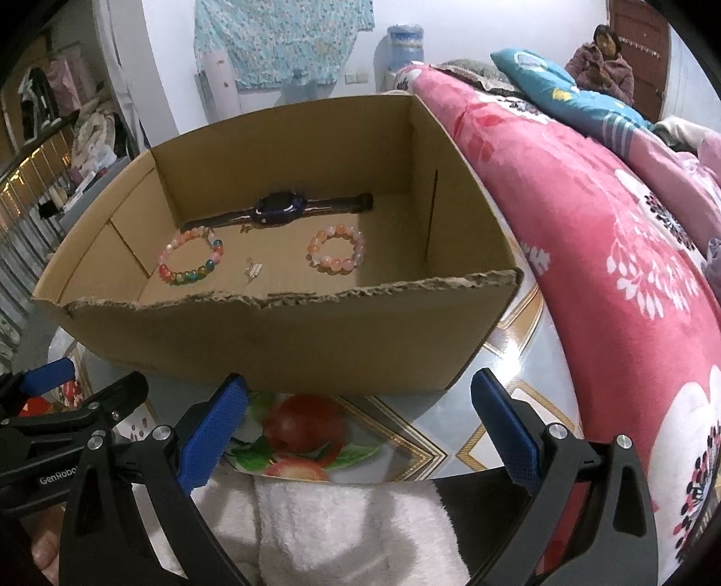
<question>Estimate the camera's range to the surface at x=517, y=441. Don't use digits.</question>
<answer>Seven centimetres</answer>
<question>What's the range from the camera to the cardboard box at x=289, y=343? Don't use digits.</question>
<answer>Ten centimetres</answer>
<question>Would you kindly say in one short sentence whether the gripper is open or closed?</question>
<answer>The gripper is open.</answer>
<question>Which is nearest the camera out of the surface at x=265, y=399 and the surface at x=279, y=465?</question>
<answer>The surface at x=279, y=465</answer>
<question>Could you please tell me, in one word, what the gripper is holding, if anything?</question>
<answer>Nothing</answer>
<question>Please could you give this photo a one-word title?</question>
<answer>Accessories</answer>
